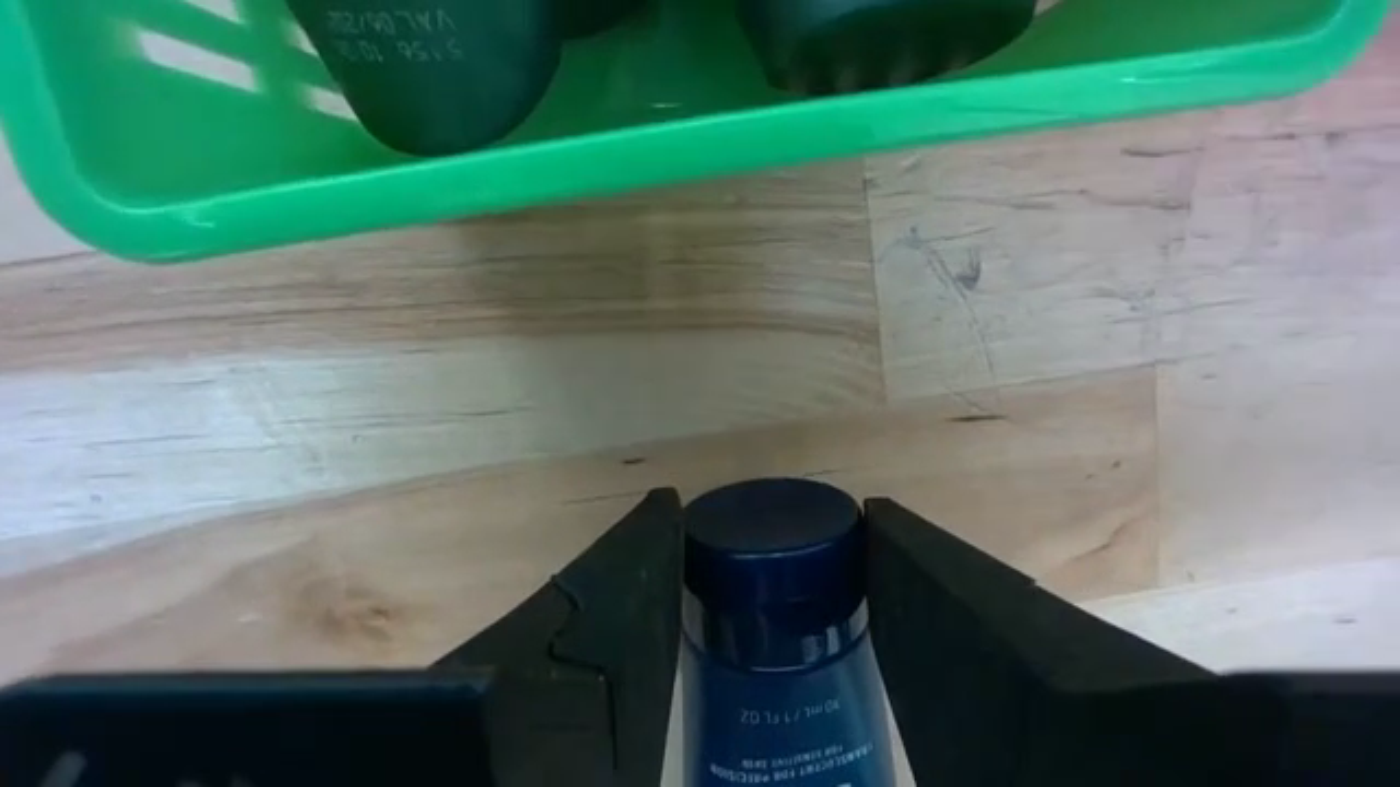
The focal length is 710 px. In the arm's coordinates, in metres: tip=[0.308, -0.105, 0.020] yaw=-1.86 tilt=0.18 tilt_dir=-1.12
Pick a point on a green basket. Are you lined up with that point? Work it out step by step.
Green basket: pixel (197, 154)
Going straight down, the gripper lands at: (771, 523)
Gap right in the picture ~ -0.060 m
Gap up in the picture ~ 0.051 m
Picture right, in the arm's axes = (cos(yaw), sin(yaw)) = (cos(-1.86), sin(-1.86)) = (-0.285, -0.958)
Picture up, in the arm's axes = (-sin(yaw), cos(yaw)) = (0.958, -0.285)
Move = gap right * picture right + gap up * picture up = -0.060 * (-0.285, -0.958) + 0.051 * (0.958, -0.285) = (0.066, 0.043) m
Target = tip + move = (0.308, -0.105) + (0.066, 0.043) = (0.374, -0.062) m
Length of the move = sqrt(0.066**2 + 0.043**2) = 0.079 m
Lined up (within 0.02 m)? 0.079 >= 0.02, so no
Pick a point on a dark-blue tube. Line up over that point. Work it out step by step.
Dark-blue tube: pixel (784, 696)
Going straight down, the gripper lands at: (771, 523)
Gap right in the picture ~ -0.001 m
Gap up in the picture ~ -0.022 m
Picture right, in the arm's axes = (cos(yaw), sin(yaw)) = (cos(-1.86), sin(-1.86)) = (-0.285, -0.958)
Picture up, in the arm's axes = (-sin(yaw), cos(yaw)) = (0.958, -0.285)
Move = gap right * picture right + gap up * picture up = -0.001 * (-0.285, -0.958) + (-0.022) * (0.958, -0.285) = (-0.021, 0.007) m
Target = tip + move = (0.308, -0.105) + (-0.021, 0.007) = (0.287, -0.098) m
Length of the move = sqrt((-0.021)**2 + 0.007**2) = 0.022 m
Lined up already (within 0.02 m)? 0.022 >= 0.02, so no
